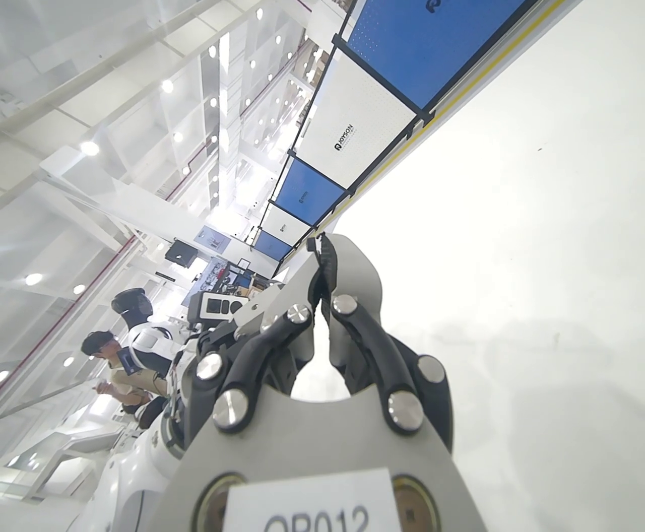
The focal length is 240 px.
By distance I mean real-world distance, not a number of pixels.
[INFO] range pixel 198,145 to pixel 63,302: 495.7 cm
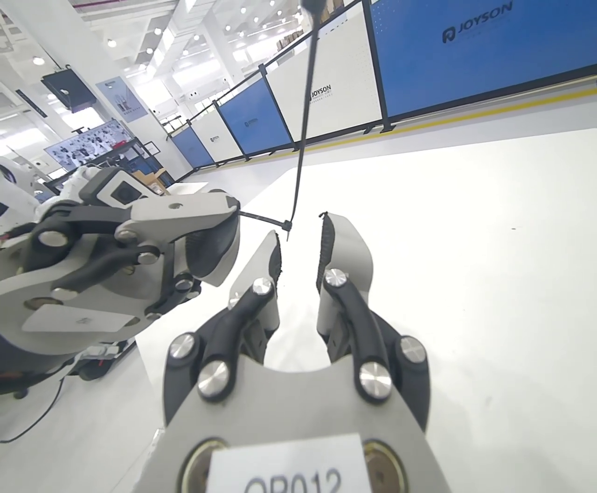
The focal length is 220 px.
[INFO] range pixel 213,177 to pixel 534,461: 437.5 cm
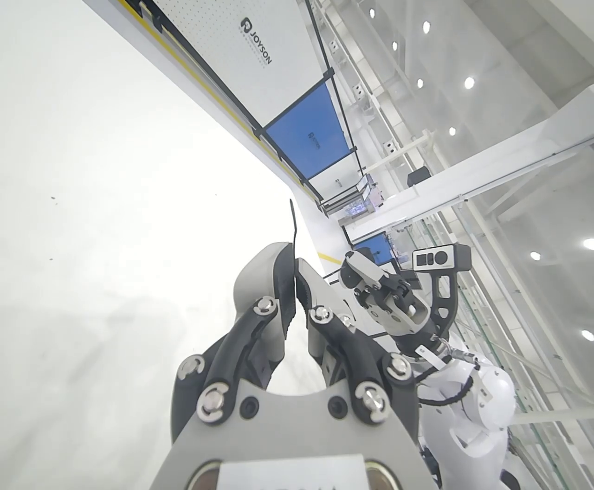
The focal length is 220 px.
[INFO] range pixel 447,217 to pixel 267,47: 466.5 cm
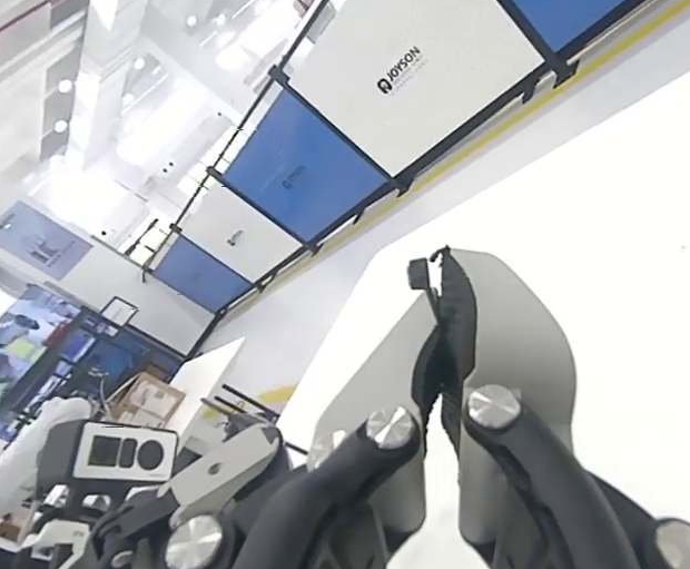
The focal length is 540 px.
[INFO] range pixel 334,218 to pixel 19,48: 439.4 cm
